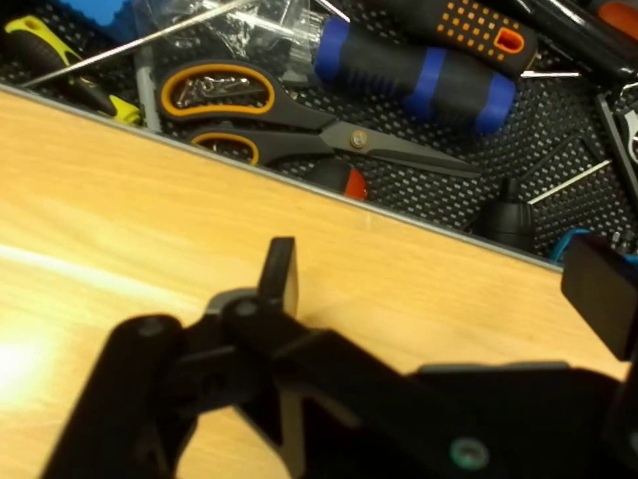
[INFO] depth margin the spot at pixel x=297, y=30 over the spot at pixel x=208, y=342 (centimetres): 21
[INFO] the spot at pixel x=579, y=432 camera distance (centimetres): 7
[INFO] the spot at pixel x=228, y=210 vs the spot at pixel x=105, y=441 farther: spot at pixel x=228, y=210
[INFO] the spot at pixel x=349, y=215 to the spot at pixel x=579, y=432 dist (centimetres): 13
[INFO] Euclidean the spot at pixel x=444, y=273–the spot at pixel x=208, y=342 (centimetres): 12
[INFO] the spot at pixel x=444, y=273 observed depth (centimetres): 20
